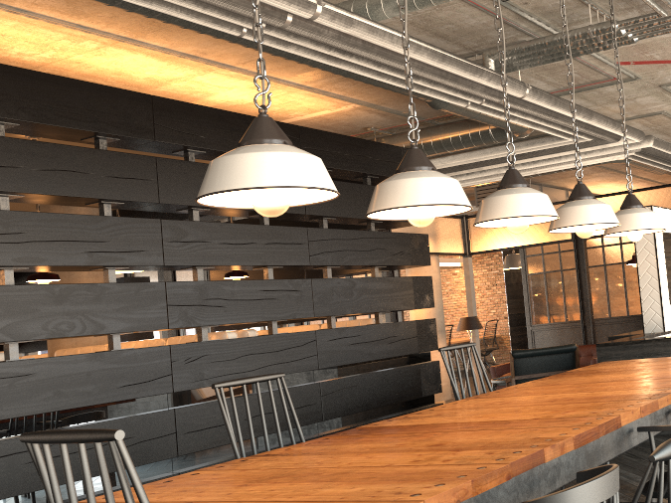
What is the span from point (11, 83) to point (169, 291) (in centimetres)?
140

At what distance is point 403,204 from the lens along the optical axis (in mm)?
2775

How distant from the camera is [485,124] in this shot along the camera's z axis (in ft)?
24.8

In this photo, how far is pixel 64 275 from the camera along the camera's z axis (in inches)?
329

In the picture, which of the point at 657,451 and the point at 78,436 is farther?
the point at 657,451

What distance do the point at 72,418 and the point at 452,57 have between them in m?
2.91

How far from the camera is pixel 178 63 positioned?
6322 mm

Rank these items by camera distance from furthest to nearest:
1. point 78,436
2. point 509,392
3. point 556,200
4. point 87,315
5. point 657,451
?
point 556,200 > point 87,315 > point 509,392 > point 657,451 > point 78,436

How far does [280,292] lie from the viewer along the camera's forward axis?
635cm

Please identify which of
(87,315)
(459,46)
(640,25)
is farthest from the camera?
(459,46)

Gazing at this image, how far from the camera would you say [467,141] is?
772 centimetres

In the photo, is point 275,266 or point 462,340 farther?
point 462,340

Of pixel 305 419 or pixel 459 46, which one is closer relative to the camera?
pixel 459 46

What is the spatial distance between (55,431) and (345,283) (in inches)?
190

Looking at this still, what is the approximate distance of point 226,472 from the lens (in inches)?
108

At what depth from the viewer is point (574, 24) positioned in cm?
548

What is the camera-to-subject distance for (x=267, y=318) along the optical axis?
20.5 ft

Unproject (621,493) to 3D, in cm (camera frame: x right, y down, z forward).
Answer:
(168, 149, 480)

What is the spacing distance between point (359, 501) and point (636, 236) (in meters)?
2.93

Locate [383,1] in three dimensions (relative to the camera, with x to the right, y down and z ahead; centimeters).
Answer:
(25, -133, 458)

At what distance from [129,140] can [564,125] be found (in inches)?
126

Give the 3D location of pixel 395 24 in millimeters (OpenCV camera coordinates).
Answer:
(370, -1462, 5521)

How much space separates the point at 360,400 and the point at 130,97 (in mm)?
2738
